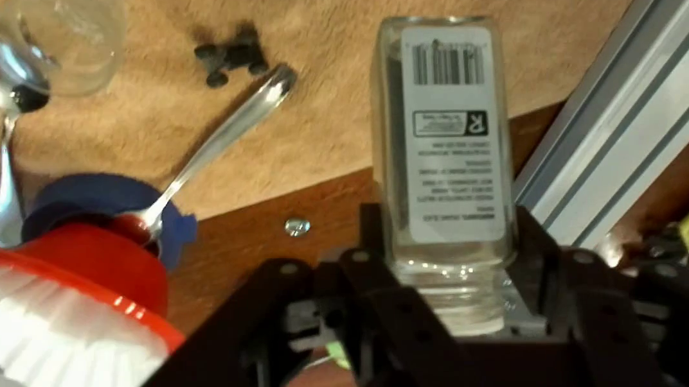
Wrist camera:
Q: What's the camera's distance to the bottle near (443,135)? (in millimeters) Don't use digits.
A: one hundred fifty millimetres
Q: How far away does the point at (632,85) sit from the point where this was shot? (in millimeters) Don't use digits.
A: three hundred fourteen millimetres
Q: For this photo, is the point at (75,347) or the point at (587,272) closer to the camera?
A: the point at (587,272)
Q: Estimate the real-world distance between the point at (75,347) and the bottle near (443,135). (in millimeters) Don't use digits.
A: two hundred fifty-eight millimetres
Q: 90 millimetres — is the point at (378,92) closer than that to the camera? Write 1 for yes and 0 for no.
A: 0
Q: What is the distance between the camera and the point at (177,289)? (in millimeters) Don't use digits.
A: four hundred forty-nine millimetres
